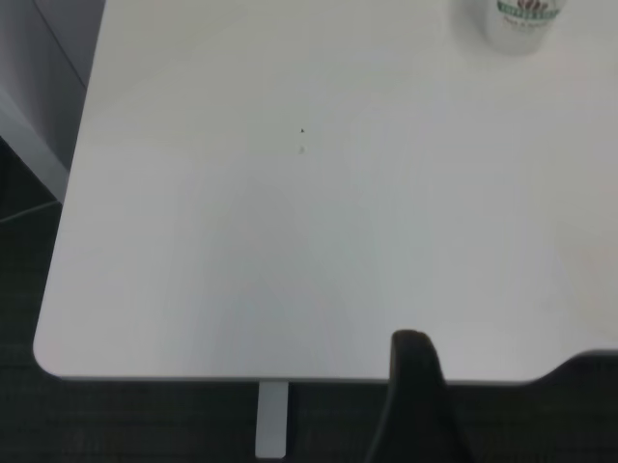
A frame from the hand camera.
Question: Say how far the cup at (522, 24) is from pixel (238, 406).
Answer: ~104.2 cm

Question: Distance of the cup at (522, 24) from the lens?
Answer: ~55.5 cm

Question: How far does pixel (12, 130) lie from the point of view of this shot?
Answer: ~56.7 cm

